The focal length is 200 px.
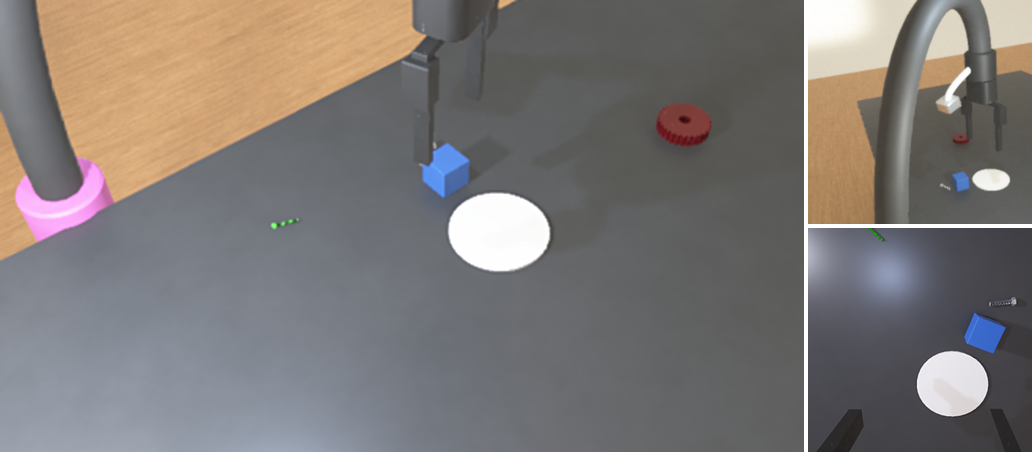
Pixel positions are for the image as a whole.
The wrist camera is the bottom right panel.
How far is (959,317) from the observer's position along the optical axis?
0.26m

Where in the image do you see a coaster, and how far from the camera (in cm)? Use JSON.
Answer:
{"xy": [952, 383], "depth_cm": 27.9}

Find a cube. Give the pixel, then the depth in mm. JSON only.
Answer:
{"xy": [984, 333], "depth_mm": 224}

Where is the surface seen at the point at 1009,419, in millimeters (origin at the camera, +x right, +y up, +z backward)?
(135, -121, -288)

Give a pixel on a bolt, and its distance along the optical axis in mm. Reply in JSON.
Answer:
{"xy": [1004, 302], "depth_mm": 238}

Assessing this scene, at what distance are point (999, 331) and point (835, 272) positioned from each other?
21.2 cm

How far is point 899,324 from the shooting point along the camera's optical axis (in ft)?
0.89

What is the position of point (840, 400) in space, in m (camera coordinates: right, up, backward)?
(-0.114, -0.090, -0.312)

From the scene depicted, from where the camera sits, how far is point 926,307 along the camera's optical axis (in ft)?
0.85

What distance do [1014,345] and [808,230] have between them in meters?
0.29

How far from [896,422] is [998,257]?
0.890 ft

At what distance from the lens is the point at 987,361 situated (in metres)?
0.27

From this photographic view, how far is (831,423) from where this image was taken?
32.5 centimetres

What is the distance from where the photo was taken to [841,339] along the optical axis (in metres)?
0.29

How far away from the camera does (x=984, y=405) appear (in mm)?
287

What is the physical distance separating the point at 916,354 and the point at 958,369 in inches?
2.46

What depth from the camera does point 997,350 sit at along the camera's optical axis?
0.859ft
